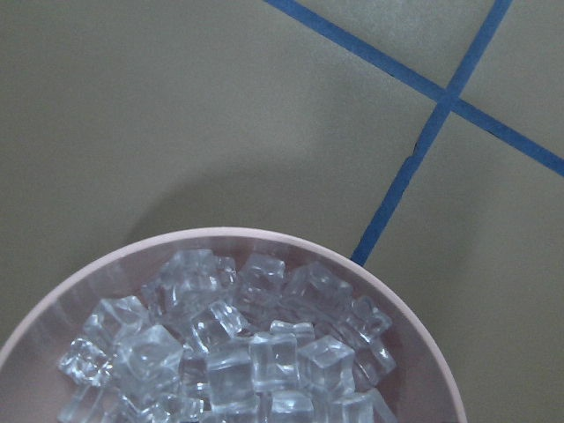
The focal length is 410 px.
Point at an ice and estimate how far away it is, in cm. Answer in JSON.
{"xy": [273, 352], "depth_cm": 19.9}
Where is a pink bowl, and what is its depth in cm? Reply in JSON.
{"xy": [419, 391], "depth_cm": 19.2}
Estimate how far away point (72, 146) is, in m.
0.255
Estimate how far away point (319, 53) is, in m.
0.264
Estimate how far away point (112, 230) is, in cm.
25.6
